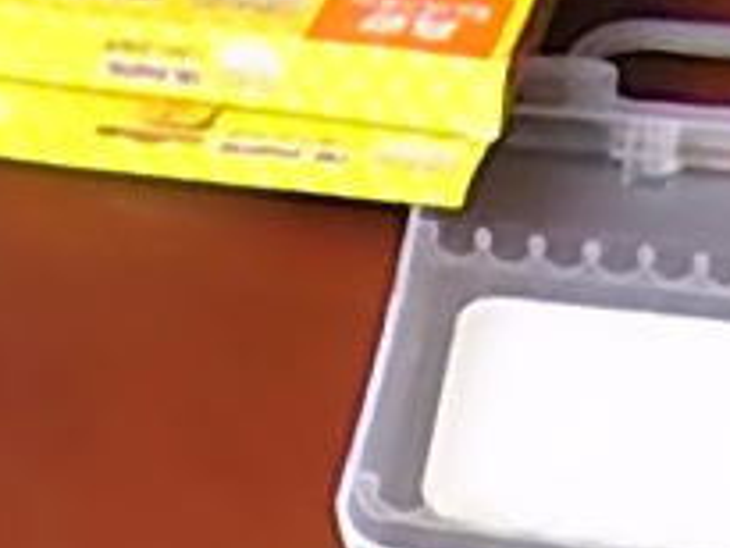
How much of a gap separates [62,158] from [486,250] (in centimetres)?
11.0

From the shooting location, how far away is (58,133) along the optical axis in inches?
20.09

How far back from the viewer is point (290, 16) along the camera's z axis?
510mm

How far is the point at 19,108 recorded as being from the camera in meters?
0.518

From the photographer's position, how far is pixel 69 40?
52.1 cm

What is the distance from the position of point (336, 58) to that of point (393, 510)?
12.8cm

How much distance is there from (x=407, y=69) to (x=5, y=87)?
10.5cm

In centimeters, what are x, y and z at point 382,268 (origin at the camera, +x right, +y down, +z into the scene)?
(0.4, -0.1, 46.1)

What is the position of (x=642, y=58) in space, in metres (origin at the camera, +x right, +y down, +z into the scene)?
(0.069, -0.054, 0.519)

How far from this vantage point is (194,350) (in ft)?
1.446

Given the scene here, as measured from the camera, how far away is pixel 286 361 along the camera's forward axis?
43.6cm

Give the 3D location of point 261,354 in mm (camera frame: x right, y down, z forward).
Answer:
(-22, 17, 438)

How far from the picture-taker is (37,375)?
434mm

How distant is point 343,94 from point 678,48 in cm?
8.9

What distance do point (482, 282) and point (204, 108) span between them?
8.4cm

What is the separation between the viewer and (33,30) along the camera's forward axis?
52.5cm

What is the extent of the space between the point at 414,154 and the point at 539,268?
0.138ft

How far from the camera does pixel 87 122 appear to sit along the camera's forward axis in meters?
0.509
